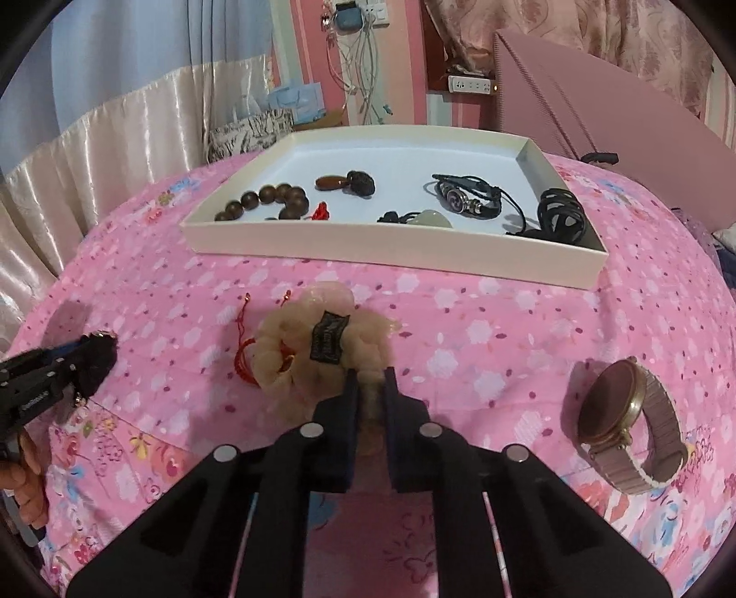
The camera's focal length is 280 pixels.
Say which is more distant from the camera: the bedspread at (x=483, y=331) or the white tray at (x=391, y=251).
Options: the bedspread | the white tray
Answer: the white tray
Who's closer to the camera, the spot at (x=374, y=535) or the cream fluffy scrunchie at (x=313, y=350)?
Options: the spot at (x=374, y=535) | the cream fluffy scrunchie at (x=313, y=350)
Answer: the spot at (x=374, y=535)
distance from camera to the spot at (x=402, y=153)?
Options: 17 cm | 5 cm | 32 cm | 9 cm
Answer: 32 cm
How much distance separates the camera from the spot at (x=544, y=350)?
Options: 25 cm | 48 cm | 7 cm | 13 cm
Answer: 13 cm
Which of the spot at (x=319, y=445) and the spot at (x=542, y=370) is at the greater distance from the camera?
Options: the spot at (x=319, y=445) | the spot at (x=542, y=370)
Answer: the spot at (x=542, y=370)
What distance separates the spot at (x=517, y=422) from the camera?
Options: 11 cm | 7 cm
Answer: 11 cm
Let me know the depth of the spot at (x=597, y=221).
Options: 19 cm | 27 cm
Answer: 19 cm
